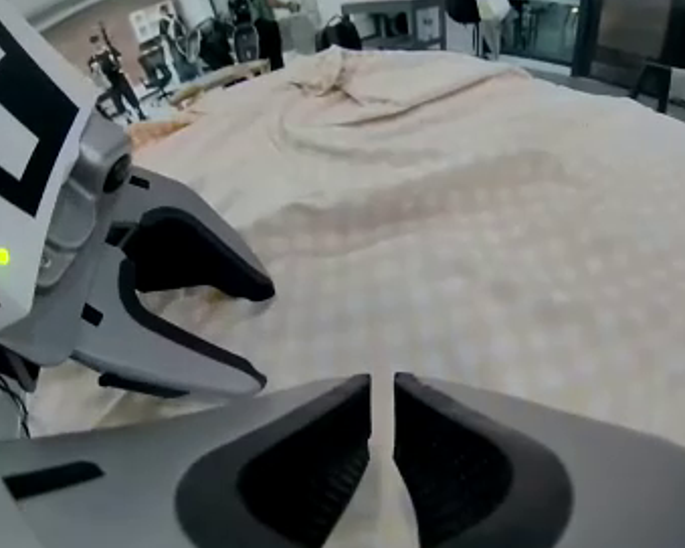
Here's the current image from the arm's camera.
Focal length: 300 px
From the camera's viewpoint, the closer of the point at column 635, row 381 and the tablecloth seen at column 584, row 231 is the point at column 635, row 381.
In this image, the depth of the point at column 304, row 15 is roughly 2747 mm.
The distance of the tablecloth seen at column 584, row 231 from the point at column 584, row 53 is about 3068 mm.
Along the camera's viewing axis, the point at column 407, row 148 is 265 mm out.
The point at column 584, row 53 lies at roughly 1716 mm from the camera.
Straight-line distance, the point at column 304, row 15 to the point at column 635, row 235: 3941 mm.
